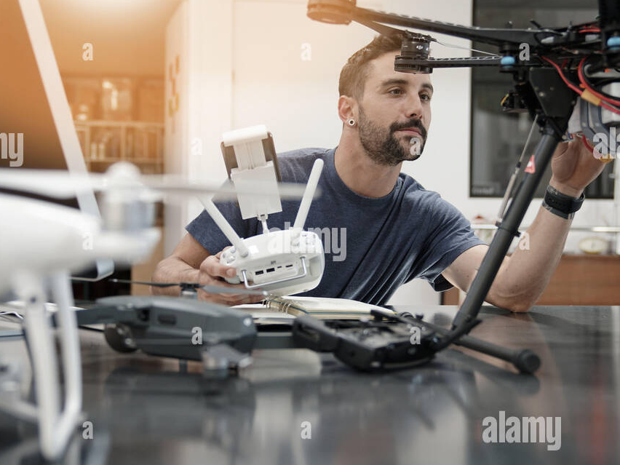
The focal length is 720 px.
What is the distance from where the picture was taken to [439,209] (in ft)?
5.74

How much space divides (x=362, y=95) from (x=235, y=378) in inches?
49.6

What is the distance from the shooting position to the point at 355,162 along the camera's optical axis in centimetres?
177

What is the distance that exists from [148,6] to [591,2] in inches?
126

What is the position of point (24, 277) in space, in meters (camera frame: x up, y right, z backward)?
(-0.02, -0.15, -0.37)

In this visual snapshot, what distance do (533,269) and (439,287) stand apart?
559 mm

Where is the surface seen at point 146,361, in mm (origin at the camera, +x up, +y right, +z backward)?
(-128, -162, -705)

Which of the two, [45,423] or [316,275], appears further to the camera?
[316,275]

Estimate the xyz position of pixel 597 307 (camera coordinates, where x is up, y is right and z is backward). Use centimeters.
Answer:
(-13, 51, -126)

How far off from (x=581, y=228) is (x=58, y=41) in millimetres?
5204

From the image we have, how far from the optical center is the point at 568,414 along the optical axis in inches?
20.6

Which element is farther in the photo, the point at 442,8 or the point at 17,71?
the point at 442,8

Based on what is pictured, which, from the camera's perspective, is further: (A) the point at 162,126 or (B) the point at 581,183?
(A) the point at 162,126

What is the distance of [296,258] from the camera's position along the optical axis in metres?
0.84

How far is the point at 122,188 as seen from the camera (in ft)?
1.33

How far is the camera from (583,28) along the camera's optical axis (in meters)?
0.75

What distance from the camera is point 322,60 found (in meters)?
4.96

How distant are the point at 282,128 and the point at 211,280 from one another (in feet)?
13.0

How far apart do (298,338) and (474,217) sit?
4492 millimetres

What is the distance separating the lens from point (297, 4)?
16.3 feet

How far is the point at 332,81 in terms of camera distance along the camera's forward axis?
4971 millimetres

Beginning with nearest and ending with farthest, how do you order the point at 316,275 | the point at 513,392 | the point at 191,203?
the point at 513,392
the point at 316,275
the point at 191,203

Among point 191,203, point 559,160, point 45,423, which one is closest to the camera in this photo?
point 45,423
